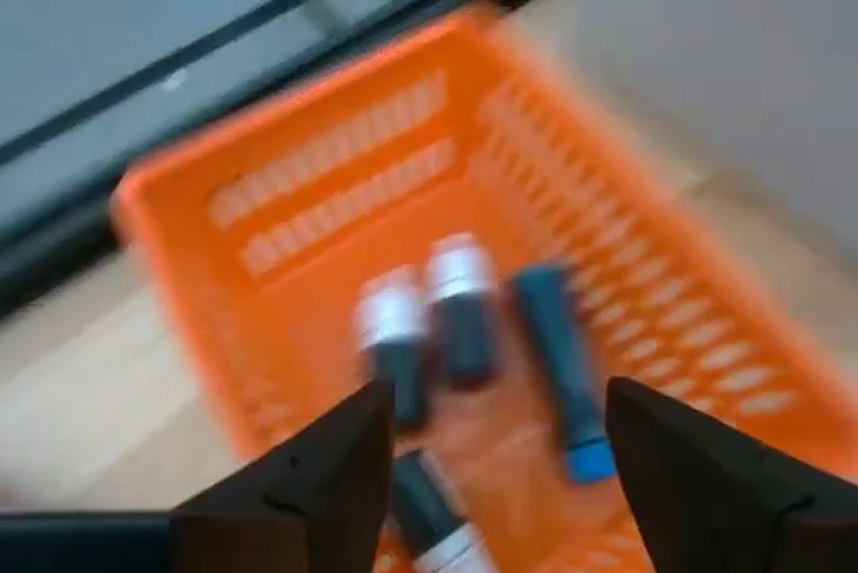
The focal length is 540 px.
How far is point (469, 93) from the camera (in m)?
0.164
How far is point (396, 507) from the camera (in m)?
0.137
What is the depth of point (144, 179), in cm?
13.0
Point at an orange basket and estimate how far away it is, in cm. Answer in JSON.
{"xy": [436, 146], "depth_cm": 17.7}
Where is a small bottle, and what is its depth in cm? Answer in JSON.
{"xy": [454, 567], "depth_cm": 13.1}
